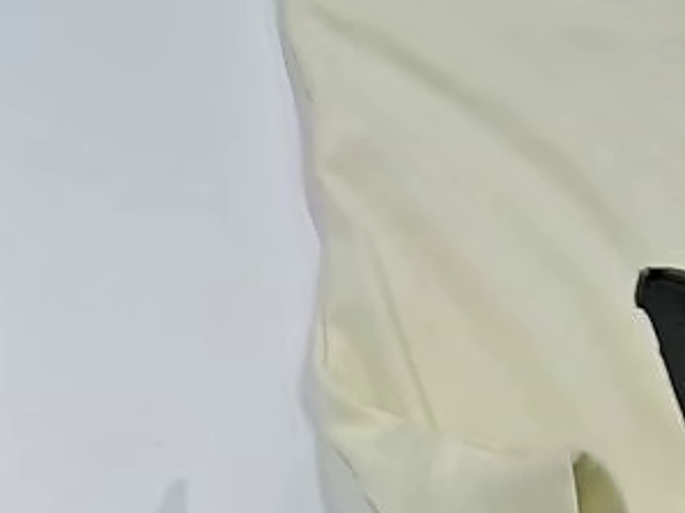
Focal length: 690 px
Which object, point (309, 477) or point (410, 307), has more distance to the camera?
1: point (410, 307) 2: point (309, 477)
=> 1
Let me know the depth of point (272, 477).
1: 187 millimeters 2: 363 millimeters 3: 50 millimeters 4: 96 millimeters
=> 1
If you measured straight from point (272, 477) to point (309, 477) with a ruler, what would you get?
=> 10 millimeters.
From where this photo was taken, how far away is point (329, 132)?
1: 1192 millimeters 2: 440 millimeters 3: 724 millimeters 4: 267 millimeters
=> 4
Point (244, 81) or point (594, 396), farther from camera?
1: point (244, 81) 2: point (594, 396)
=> 1
